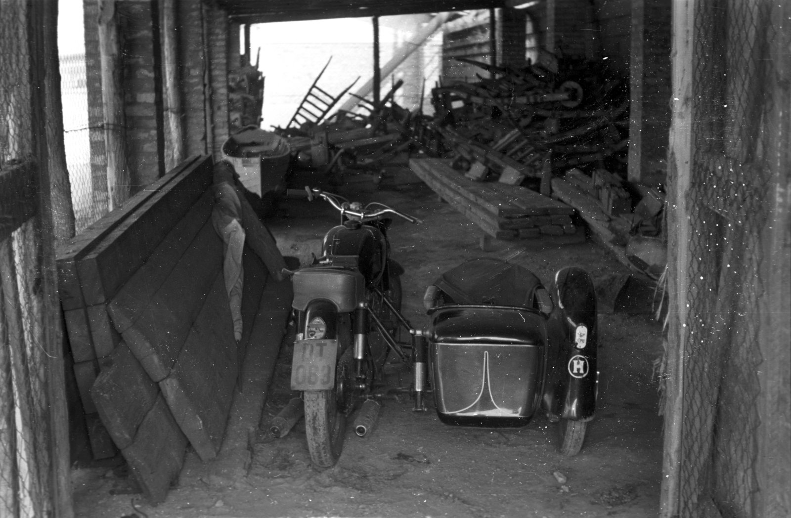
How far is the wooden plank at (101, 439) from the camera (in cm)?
342.6
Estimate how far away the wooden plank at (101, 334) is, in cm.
339.1
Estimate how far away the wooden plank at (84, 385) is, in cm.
336.1
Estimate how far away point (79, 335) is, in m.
3.34
